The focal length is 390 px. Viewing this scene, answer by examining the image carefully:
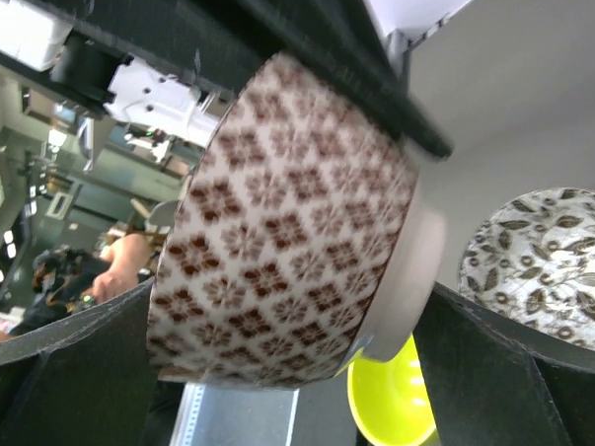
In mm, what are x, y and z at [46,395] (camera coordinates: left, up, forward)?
(47, -33, 72)

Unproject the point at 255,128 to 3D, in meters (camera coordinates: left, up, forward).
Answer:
(0.010, 0.021, 0.087)

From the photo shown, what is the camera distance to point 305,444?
1.479 feet

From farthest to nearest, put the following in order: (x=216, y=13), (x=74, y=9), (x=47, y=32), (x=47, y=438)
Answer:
(x=47, y=32) → (x=216, y=13) → (x=74, y=9) → (x=47, y=438)

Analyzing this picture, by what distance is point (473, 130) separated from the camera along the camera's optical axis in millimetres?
416

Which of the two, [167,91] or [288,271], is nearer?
[288,271]

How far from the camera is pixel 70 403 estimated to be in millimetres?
80

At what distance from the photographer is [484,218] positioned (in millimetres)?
359

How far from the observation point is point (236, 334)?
8.9cm

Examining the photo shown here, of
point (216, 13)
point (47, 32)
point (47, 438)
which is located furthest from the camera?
point (47, 32)

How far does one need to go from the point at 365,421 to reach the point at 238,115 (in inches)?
12.19

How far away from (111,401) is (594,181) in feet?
1.114

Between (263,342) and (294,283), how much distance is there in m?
0.017

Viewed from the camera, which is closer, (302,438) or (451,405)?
(451,405)

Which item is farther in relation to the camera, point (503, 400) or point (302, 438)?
point (302, 438)

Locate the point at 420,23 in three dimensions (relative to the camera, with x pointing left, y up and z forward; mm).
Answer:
(-202, 327, 631)

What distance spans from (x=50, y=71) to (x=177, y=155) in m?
3.489

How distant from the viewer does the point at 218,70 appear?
102 mm

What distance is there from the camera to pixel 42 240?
491.6 centimetres

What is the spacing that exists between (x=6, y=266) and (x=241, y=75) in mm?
5842

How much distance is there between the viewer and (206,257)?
0.273 ft

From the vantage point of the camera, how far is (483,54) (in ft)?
1.463

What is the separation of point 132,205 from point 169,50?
585.5 cm
